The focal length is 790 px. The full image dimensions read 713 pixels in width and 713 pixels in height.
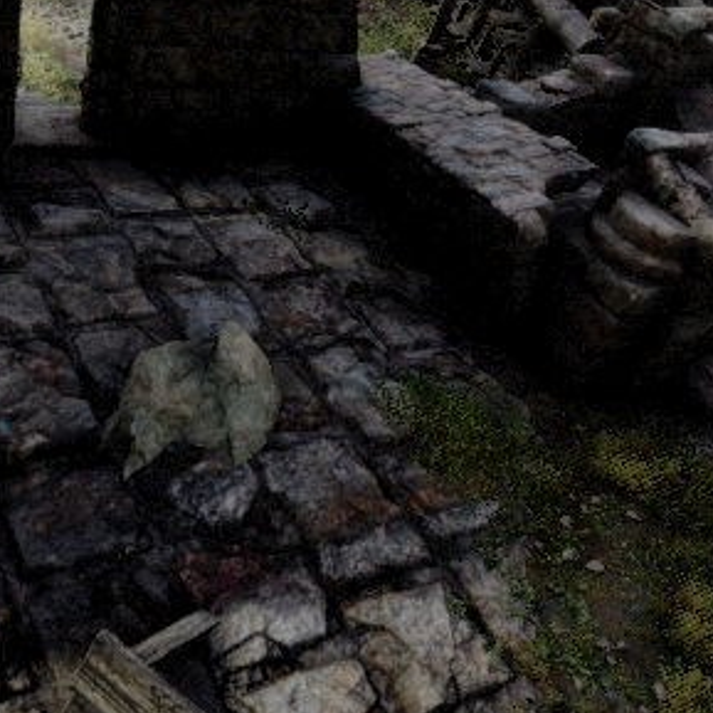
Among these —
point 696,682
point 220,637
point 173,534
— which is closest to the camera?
point 220,637

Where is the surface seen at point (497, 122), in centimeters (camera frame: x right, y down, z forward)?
(144, -255, 913)

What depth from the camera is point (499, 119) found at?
9.19m

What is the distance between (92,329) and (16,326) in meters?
0.63

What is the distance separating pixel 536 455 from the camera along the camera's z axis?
6.99m

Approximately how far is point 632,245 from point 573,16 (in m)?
11.7

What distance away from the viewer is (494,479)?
6.44m

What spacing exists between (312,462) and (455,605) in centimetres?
143

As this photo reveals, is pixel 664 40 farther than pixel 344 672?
Yes

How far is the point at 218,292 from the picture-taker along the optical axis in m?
7.35

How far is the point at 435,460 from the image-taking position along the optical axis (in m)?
6.39

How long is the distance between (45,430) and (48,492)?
558 mm

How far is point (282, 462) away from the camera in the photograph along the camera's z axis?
233 inches

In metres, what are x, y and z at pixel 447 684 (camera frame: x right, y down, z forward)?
(0.51, 2.02, 5.01)

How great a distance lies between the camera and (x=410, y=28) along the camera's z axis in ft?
72.2

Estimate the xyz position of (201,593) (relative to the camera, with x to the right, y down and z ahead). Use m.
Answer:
(-1.00, 1.49, 4.83)

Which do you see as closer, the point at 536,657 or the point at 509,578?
the point at 536,657

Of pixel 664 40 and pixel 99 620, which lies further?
pixel 664 40

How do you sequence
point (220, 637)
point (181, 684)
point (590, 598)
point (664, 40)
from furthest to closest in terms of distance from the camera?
1. point (664, 40)
2. point (590, 598)
3. point (220, 637)
4. point (181, 684)

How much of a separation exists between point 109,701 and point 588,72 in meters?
11.6

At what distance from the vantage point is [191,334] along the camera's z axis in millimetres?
6732

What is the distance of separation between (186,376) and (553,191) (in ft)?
13.5

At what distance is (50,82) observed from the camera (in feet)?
45.4
